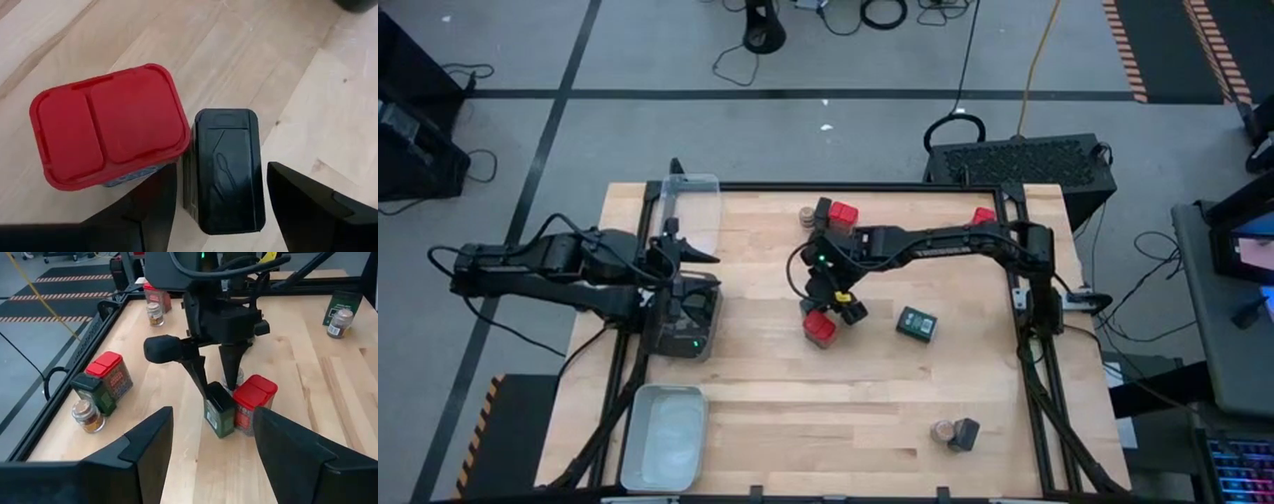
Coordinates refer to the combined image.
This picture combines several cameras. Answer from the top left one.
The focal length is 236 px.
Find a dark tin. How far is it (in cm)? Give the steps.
Pixel: (224, 168)
Edge pixels: (216, 109), (225, 234)
Span in pixels = sqrt((225 - 216)^2 + (234 - 109)^2) = 125 px
True span ≈ 5.6 cm
Depth = focal length * true span / span in pixels = 236 * 5.6 / 125 = 10.6 cm
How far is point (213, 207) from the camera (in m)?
0.103
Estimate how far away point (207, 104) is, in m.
0.198
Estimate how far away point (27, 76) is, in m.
0.182
